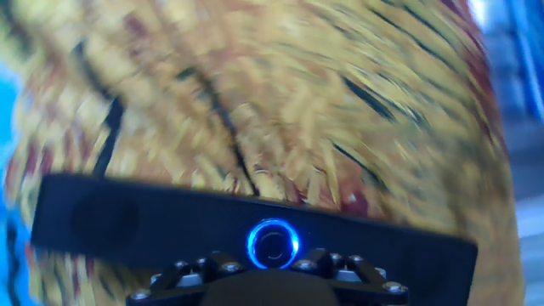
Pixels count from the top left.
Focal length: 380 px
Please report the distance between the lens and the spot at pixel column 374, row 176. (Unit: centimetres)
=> 34.4
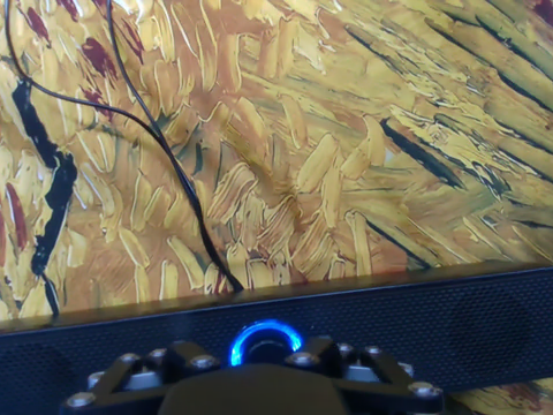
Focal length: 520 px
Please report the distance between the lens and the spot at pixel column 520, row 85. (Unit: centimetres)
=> 33.7
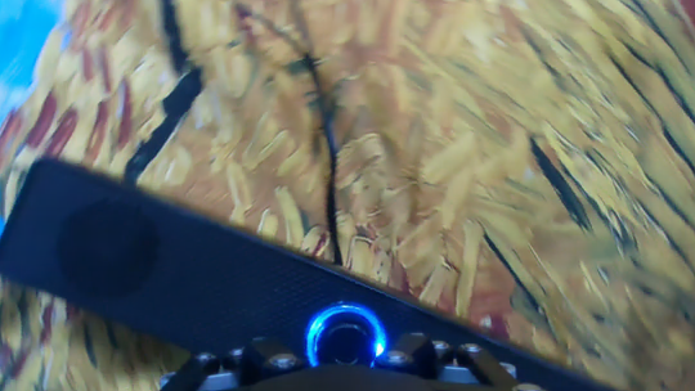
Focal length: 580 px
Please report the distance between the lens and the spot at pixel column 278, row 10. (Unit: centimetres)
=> 31.8
